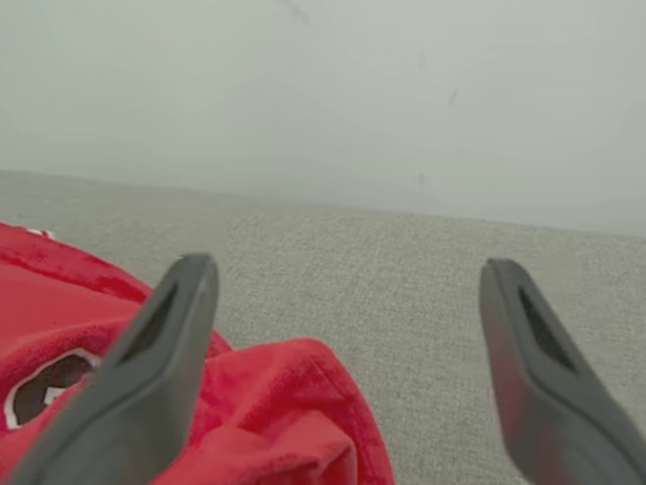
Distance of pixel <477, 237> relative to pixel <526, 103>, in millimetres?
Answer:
264mm
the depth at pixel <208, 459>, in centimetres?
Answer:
17.5cm
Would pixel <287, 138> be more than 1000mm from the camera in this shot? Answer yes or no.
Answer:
no
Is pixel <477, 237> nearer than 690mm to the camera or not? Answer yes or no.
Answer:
yes
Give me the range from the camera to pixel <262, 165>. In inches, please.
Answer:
29.8in
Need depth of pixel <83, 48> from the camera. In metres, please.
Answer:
0.738m
